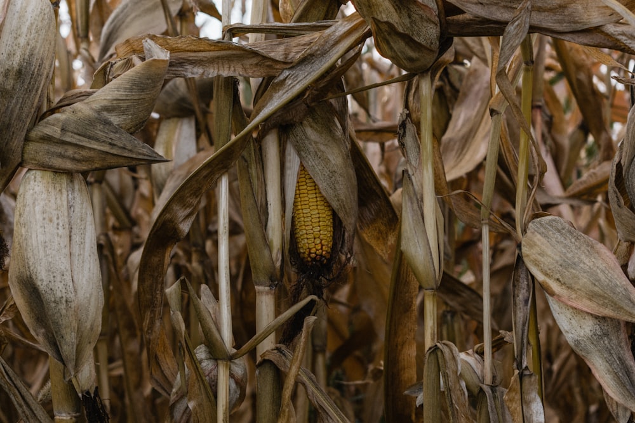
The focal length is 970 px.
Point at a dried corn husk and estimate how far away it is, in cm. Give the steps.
Pixel: (58, 267)
Opposite edges: (45, 172), (81, 390)
Size in the image = √((81 − 45)² + (390 − 172)²) = 221 px
Real size ≈ 22.6 cm
Depth = focal length × real size ÷ size in the image = 970 × 22.6 ÷ 221 = 99.2 cm
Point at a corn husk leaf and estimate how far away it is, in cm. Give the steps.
Pixel: (217, 163)
Opposite edges: (141, 313), (354, 14)
Size in the image = √((354 − 141)² + (313 − 14)²) = 367 px
Real size ≈ 41.1 cm
Depth = focal length × real size ÷ size in the image = 970 × 41.1 ÷ 367 = 108.6 cm
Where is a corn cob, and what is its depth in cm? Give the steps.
Pixel: (311, 221)
Opposite edges: (301, 163), (317, 264)
Size in the image = √((317 − 301)² + (264 − 163)²) = 102 px
Real size ≈ 11.8 cm
Depth = focal length × real size ÷ size in the image = 970 × 11.8 ÷ 102 = 112.2 cm
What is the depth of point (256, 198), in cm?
111.4
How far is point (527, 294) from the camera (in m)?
1.081
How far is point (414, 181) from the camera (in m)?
1.075
